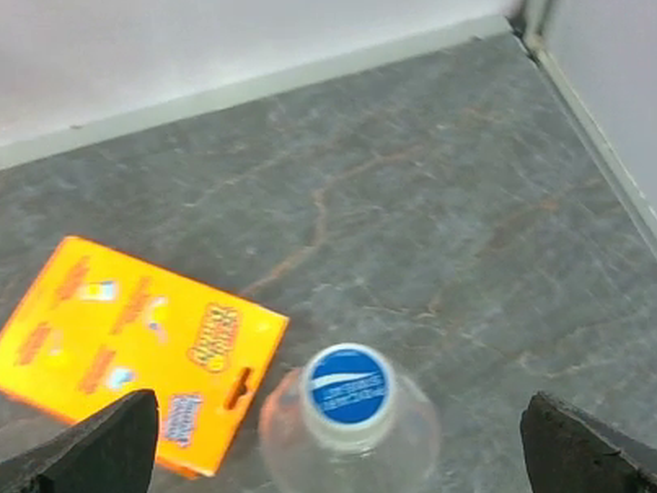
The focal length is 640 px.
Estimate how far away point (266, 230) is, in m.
0.454
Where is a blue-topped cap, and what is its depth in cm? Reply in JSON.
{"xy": [351, 384], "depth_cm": 19.8}
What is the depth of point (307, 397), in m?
0.197
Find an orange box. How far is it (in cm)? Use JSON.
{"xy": [131, 345], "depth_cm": 37.1}
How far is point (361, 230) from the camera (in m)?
0.454
